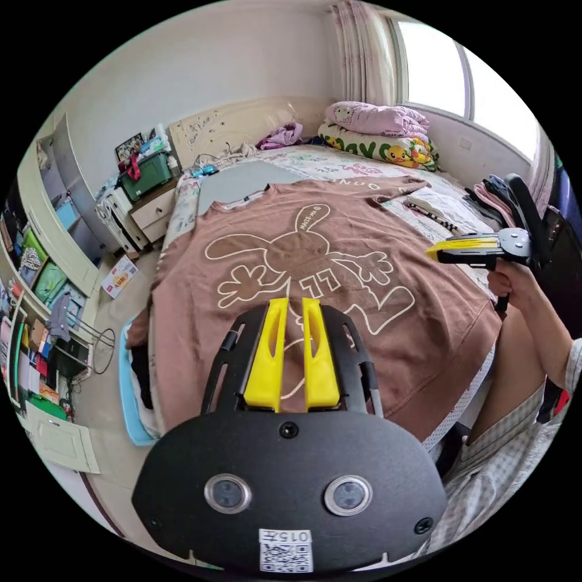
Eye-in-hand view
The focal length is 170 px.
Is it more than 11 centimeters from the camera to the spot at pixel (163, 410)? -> Yes.
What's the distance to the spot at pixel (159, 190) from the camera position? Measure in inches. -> Depth: 37.5 inches.
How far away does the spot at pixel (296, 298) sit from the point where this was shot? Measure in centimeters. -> I'd say 25.2 centimeters.
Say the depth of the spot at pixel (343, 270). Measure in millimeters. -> Estimated at 273 millimeters.
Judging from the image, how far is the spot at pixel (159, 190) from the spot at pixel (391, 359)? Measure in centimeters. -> I'd say 170.5 centimeters.
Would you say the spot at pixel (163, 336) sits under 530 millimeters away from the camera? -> Yes.
